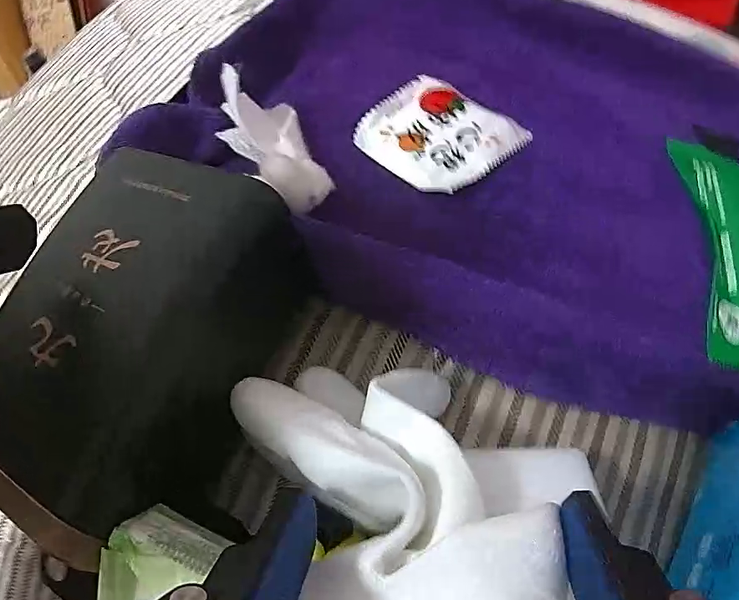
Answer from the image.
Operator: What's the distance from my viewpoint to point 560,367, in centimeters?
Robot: Maybe 15.6 cm.
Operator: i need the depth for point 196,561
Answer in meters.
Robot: Around 0.102 m.
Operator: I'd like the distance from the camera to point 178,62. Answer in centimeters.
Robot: 30.4 cm from the camera.
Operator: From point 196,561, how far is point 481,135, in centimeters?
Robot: My estimate is 20.3 cm.
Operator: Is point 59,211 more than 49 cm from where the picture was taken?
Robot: No
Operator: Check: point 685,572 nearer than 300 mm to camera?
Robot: Yes
